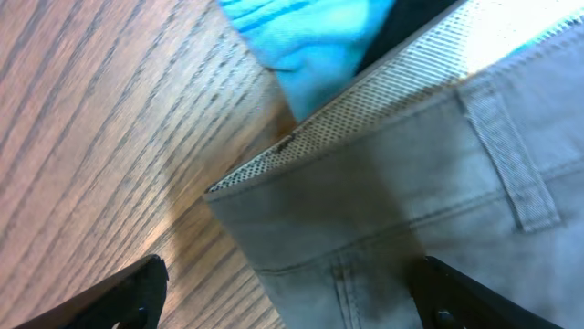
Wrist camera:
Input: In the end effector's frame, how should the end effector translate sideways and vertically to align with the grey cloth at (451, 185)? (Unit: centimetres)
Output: Go 5.5 cm right and 2.3 cm up.
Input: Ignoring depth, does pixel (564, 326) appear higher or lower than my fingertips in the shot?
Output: Pixel (564, 326) is lower in the shot.
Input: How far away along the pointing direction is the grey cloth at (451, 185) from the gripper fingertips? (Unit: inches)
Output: Estimated 0.6 in.
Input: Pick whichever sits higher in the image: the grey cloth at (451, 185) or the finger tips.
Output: The grey cloth at (451, 185) is higher in the image.
